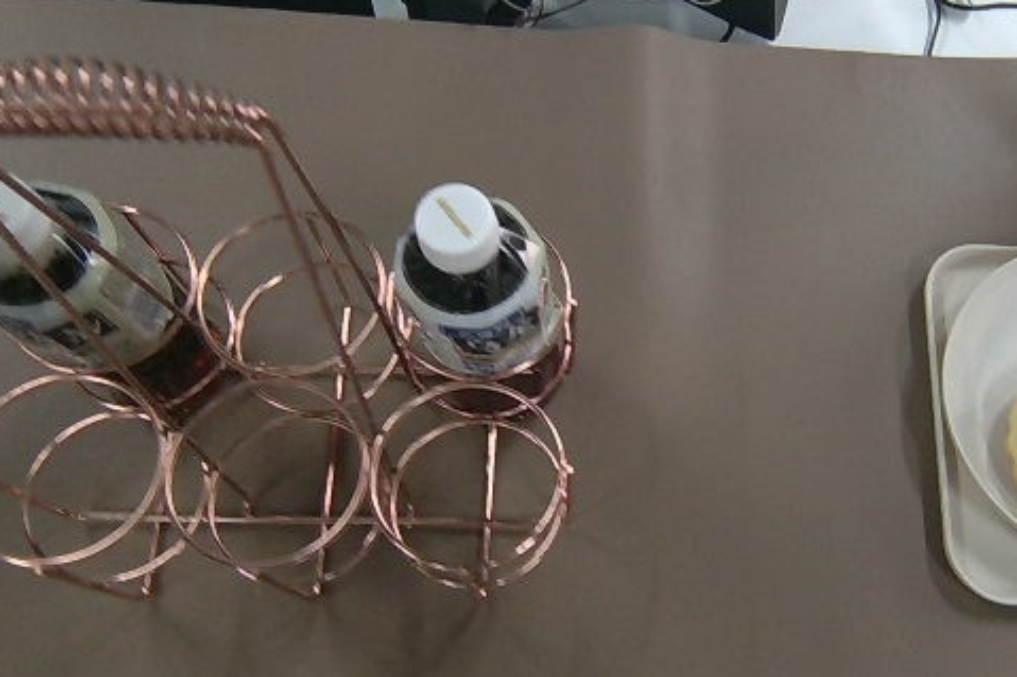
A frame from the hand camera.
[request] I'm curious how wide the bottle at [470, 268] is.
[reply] 2.3 inches
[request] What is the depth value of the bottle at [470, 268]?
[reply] 14.7 inches
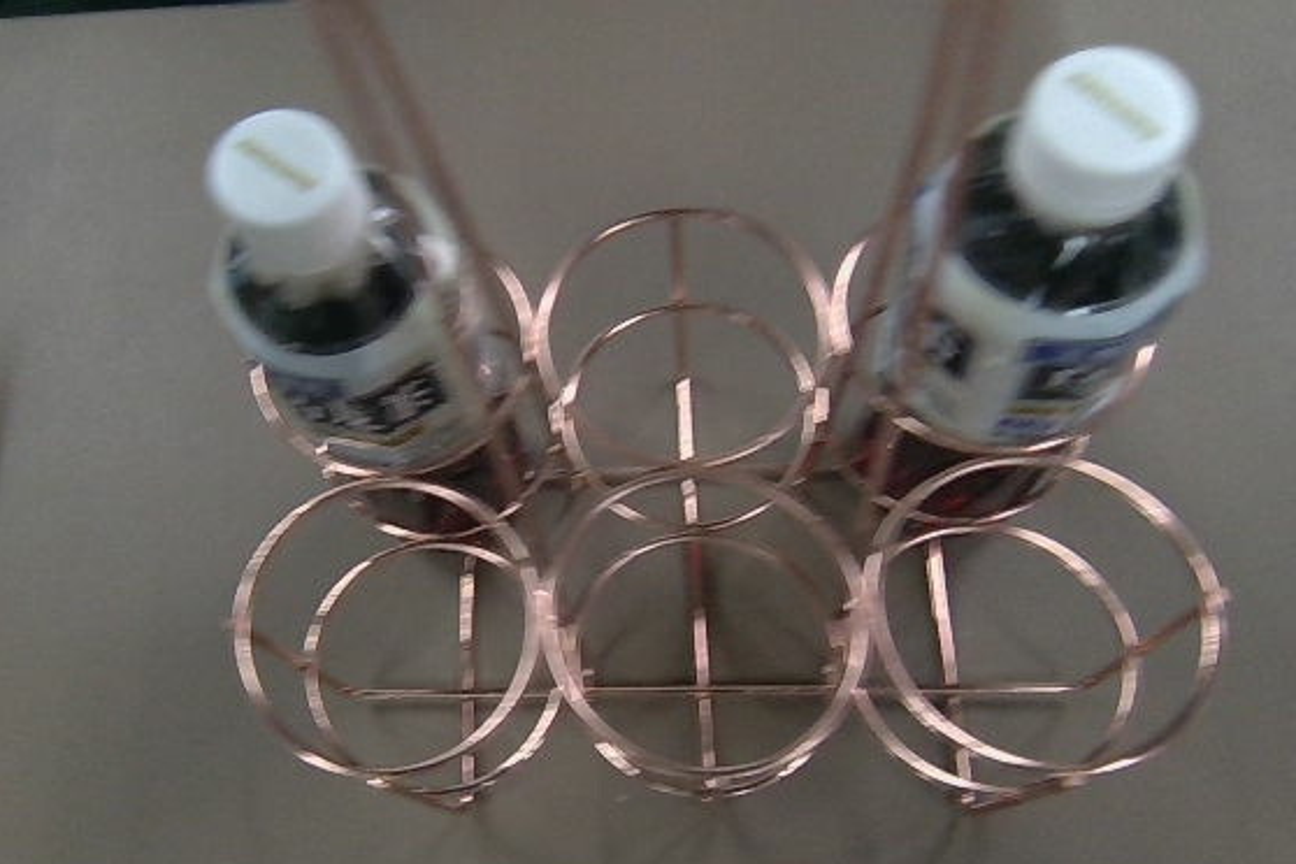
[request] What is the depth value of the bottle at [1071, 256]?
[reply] 10.9 inches
